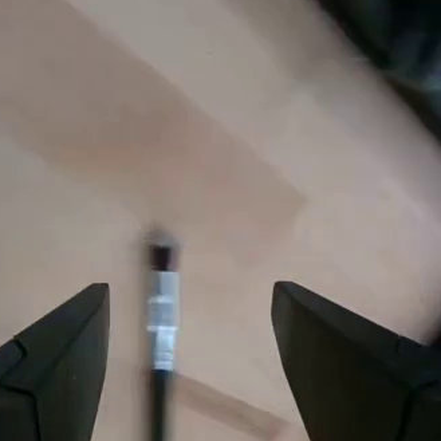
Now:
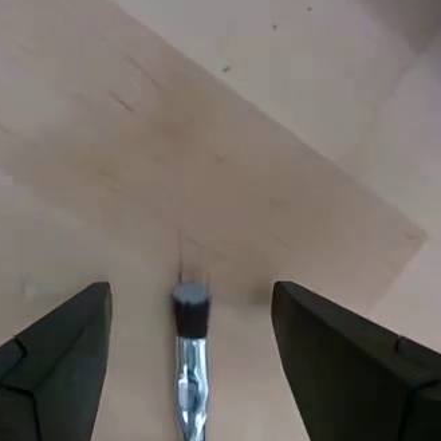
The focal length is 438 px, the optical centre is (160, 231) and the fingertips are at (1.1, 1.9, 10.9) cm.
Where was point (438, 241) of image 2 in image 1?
[314, 203]
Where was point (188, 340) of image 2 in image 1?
[163, 273]
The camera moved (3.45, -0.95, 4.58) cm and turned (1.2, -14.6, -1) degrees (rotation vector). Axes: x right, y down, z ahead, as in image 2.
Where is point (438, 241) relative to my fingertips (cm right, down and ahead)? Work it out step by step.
Same point in image 1: (314, 203)
Lens distortion: small
With the camera's turn undone = (314, 203) rotated by (-1.2, 14.6, 1) degrees = (455, 213)
Shift in y = 213 - 241 = -28 px
Pixels from centre = 213 - 231 = -18 px
Depth = (focal length · move down - pixels from centre · move ahead) / shift = (438 · (-0.95) - (-18) · 4.58) / (-28) = (-416.1 - (-82.44)) / (-28) = -333.66 / (-28) = 11.9 cm
Right of the camera = (x - centre x) · depth / focal length = (438 - 160) · 11.9 / 438 = 7.6 cm
Down from the camera = (y - centre y) · depth / focal length = (241 - 231) · 11.9 / 438 = 0.3 cm
From the fingertips = (right, down, depth) - fingertips = (7.6, 0.3, 11.9) - (1.1, 1.9, 10.9) = (6.5, -1.6, 1.0) cm
Is that point where the fingertips would close? no
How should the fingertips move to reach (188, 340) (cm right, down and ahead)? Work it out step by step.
Same point in image 1: (163, 273)
Lens distortion: small
With the camera's turn undone = (163, 273) rotated by (-1.2, 14.6, 1) degrees = (277, 285)
Shift in x = 277 - 188 = 89 px
Pixels from centre = 277 - 160 = 117 px
Depth = (focal length · move right - pixels from centre · move ahead) / shift = (438 · 3.45 - 117 · 4.58) / 89 = (1511.1 - 535.86) / 89 = 975.24 / 89 = 11.0 cm
Right of the camera = (x - centre x) · depth / focal length = (188 - 160) · 11.0 / 438 = 0.7 cm
Down from the camera = (y - centre y) · depth / focal length = (340 - 231) · 11.0 / 438 = 2.7 cm
From the fingertips = (right, down, depth) - fingertips = (0.7, 2.7, 11.0) - (1.1, 1.9, 10.9) = (-0.4, 0.8, 0.1) cm
Is that point where the fingertips would close? yes
